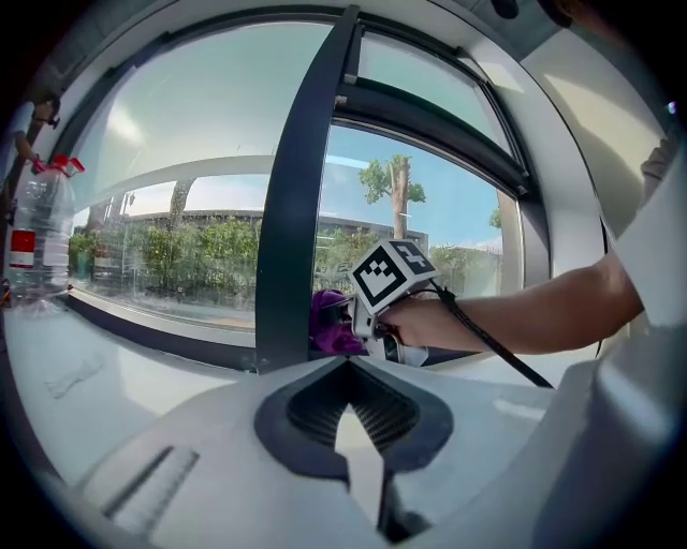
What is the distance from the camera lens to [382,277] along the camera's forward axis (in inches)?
6.97

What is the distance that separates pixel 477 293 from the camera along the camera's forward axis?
0.528 m

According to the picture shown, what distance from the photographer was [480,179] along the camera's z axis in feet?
1.597

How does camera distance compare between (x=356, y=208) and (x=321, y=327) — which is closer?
(x=321, y=327)

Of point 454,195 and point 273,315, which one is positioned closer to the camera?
point 273,315

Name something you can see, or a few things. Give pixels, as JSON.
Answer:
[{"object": "white sill", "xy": [141, 370]}]

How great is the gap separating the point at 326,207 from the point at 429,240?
33.1 cm

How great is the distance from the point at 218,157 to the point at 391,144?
1.554 feet

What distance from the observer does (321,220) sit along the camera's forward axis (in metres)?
0.380

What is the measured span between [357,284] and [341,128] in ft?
1.518

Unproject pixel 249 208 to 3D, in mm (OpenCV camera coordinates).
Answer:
(-213, -150, 310)

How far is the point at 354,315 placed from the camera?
0.204m

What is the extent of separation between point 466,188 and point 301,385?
73.2 centimetres

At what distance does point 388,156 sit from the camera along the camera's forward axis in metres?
0.408

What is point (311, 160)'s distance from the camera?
0.678ft

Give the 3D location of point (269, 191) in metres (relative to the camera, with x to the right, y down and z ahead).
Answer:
(-0.106, -0.118, 0.197)

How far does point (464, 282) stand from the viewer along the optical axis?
513mm

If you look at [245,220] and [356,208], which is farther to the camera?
[356,208]
